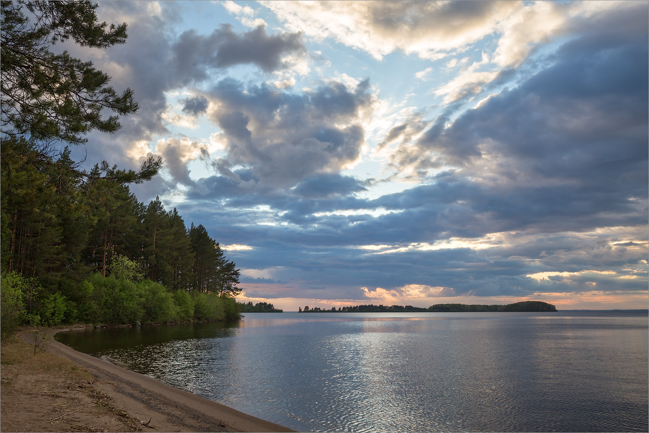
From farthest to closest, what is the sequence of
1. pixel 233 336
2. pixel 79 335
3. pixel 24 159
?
pixel 233 336, pixel 79 335, pixel 24 159

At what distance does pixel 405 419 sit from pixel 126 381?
1598cm

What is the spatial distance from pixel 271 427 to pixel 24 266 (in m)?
51.7

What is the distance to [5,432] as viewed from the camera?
31.6 feet

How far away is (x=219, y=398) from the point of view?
72.0 feet

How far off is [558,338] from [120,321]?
288ft

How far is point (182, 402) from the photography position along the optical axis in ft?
60.9

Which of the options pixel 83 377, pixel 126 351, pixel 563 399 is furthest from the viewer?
pixel 126 351

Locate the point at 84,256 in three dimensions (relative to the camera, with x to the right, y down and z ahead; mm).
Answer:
(-51511, 8593, 77625)

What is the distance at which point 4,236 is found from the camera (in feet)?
139

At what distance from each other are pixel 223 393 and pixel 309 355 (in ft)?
70.2

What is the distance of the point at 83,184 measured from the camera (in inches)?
581

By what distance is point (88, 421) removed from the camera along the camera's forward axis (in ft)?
37.5

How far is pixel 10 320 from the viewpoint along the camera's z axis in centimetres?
2262

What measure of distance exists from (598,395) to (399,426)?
17.4m

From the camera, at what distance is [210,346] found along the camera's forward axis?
47.8 m

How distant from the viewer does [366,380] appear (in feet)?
95.2

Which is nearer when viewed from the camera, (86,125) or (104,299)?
(86,125)

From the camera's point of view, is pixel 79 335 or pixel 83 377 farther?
pixel 79 335

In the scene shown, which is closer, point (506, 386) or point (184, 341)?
point (506, 386)

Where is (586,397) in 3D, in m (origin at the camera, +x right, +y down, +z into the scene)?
(18.11, 12.47, 24.95)

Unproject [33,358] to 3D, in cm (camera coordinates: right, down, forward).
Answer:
(-1568, 765, 1945)

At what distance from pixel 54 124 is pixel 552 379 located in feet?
124
